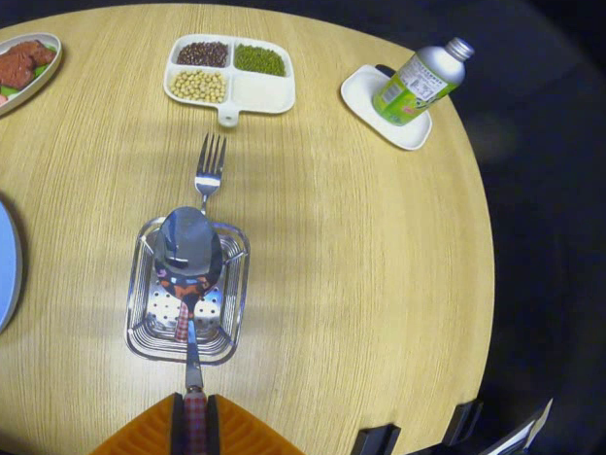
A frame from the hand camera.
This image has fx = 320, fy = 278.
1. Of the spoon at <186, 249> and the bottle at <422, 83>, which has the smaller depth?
the spoon
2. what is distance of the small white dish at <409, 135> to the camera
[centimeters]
42.0 centimeters
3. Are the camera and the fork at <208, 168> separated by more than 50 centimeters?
no
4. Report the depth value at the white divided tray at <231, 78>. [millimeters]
346 millimeters
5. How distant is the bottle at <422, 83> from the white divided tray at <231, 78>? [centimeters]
23.2 centimeters
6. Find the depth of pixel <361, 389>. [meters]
0.301 meters
